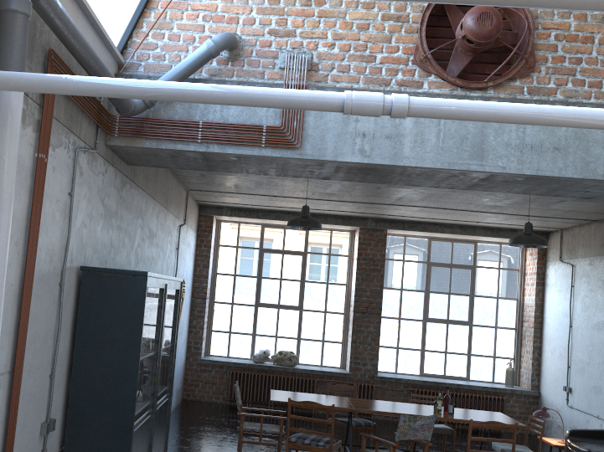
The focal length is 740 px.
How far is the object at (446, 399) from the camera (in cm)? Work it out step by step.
Edges: (448, 388), (444, 412)
Real size ≈ 32.3 cm
Size in pixels = sqrt((448 - 444)^2 + (412 - 388)^2) = 24 px
Distance = focal length * real size / size in pixels = 740 * 32.3 / 24 = 995.9 cm
